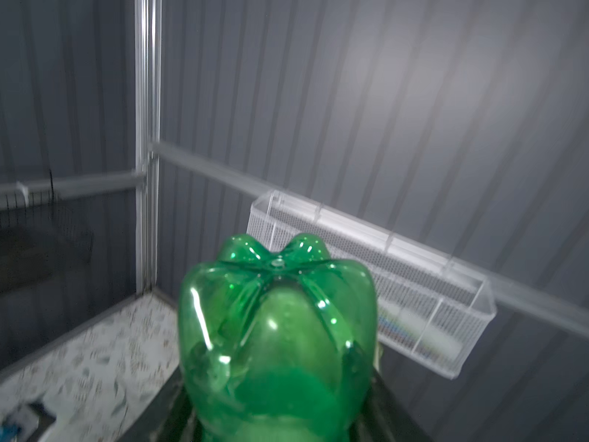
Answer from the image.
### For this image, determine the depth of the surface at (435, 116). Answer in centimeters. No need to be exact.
40cm

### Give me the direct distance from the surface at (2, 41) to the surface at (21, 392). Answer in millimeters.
644mm

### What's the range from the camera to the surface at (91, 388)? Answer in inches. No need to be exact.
21in

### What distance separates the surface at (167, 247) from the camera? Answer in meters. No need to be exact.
0.78m

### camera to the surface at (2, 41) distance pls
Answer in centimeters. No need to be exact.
38cm

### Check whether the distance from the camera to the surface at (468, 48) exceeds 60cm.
no

